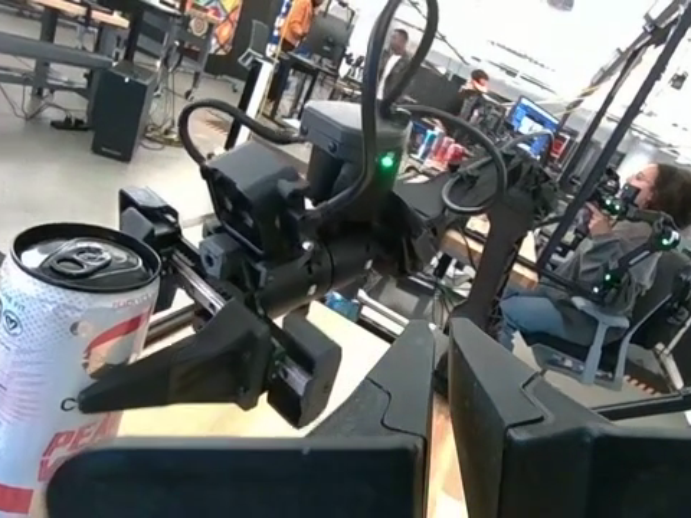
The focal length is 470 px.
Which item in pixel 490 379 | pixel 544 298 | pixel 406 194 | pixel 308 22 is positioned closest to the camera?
pixel 490 379

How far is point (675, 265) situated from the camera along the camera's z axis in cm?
190.9

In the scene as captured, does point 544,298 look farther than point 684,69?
No

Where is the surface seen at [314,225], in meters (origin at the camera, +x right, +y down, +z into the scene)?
(-0.017, -0.020, 0.275)

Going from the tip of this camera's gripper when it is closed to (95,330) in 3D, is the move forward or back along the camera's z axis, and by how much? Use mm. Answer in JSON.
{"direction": "forward", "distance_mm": 90}

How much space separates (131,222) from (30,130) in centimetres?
368.4

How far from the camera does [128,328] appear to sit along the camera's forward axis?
0.208m

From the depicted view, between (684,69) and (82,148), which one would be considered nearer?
(82,148)

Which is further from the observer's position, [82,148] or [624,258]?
[82,148]

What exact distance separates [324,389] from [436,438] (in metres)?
0.490

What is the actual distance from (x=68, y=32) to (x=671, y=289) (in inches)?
170.12

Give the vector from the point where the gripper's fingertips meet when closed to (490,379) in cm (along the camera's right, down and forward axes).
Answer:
(0.1, -0.1, -3.6)

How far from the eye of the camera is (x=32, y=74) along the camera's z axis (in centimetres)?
340.0

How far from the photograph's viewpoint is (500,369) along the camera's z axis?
0.246 feet

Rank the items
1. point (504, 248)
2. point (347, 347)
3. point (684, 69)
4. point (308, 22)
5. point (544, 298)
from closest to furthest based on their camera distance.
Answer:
point (347, 347) < point (504, 248) < point (544, 298) < point (684, 69) < point (308, 22)

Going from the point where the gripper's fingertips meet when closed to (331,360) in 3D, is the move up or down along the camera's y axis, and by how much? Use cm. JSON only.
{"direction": "down", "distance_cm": 3.0}

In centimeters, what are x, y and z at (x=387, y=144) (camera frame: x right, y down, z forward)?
(2.7, -7.1, 28.8)

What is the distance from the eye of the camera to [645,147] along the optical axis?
15.613ft

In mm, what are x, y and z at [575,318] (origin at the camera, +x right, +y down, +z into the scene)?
(1056, 275, 2042)

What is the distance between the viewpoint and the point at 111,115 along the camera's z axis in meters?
3.360

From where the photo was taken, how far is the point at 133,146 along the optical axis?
3.451 m

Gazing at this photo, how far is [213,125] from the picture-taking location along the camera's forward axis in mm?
5171

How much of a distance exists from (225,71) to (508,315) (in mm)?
5429

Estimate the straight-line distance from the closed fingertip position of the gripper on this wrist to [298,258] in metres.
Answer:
0.182

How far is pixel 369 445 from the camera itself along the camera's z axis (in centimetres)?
3.5

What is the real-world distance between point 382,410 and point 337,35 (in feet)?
19.523

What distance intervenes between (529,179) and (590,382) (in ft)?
6.408
